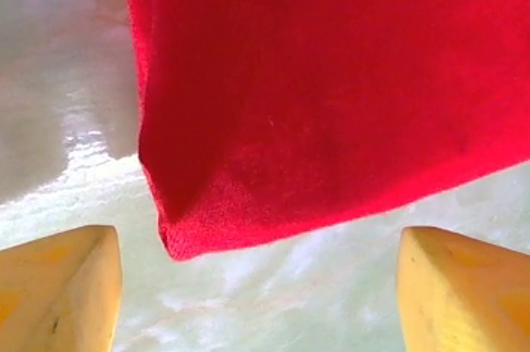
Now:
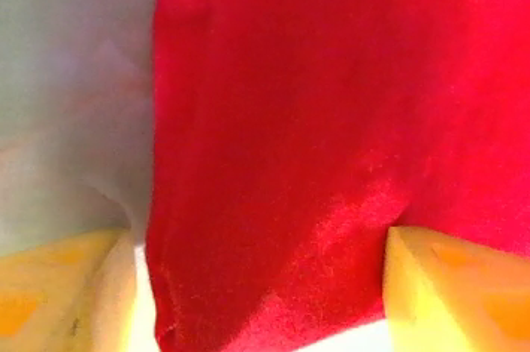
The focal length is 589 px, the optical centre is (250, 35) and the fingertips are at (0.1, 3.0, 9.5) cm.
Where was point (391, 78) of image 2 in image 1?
out of view
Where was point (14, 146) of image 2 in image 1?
[2, 74]
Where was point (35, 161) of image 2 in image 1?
[21, 86]
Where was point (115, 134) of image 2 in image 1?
[87, 61]
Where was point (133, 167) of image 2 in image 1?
[107, 89]
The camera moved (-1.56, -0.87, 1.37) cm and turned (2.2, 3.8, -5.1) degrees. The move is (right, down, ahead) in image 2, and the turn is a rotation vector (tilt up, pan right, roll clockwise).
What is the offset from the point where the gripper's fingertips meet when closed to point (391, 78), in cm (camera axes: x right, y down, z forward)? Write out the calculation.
Match in image 1: out of view, so can't triangulate
Depth by eye ≈ 9.4 cm
Right of the camera = (x - centre x) · depth / focal length = (391 - 250) · 9.4 / 589 = 2.3 cm
Down from the camera = (y - centre y) · depth / focal length = (78 - 35) · 9.4 / 589 = 0.7 cm
From the fingertips = (right, down, depth) - fingertips = (2.3, 0.7, 9.4) - (0.1, 3.0, 9.5) = (2.2, -2.3, -0.1) cm
Would closing now pinch that exact spot? no
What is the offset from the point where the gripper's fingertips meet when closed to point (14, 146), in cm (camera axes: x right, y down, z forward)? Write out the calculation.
Match in image 1: (2, 74)
Lens distortion: small
Without the rotation = (2, 74) rotated by (-2.2, -3.8, 5.1) degrees = (-50, 74)
Disparity in y = 74 - 146 = -72 px
Pixels from centre = 74 - 35 = 39 px
Depth = (focal length · move down - pixels from centre · move ahead) / disparity = (589 · (-0.87) - 39 · 1.37) / (-72) = (-512.43 - 53.43) / (-72) = -565.86 / (-72) = 7.9 cm
Right of the camera = (x - centre x) · depth / focal length = (14 - 250) · 7.9 / 589 = -3.2 cm
Down from the camera = (y - centre y) · depth / focal length = (146 - 35) · 7.9 / 589 = 1.5 cm
From the fingertips = (right, down, depth) - fingertips = (-3.2, 1.5, 7.9) - (0.1, 3.0, 9.5) = (-3.3, -1.5, -1.6) cm
Would closing now pinch that exact spot? no
